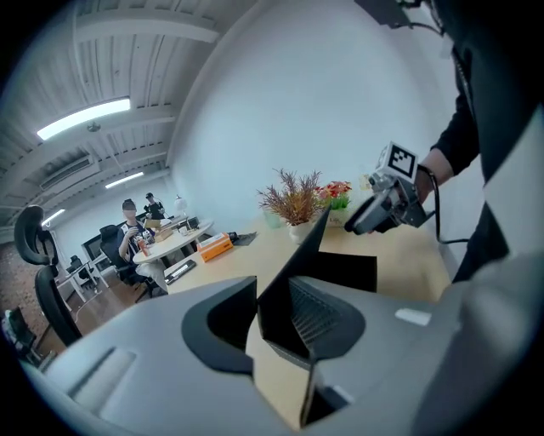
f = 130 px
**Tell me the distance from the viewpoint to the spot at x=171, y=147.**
2.839m

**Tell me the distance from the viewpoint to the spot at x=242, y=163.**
1.374m

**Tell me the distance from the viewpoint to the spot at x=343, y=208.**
0.502m

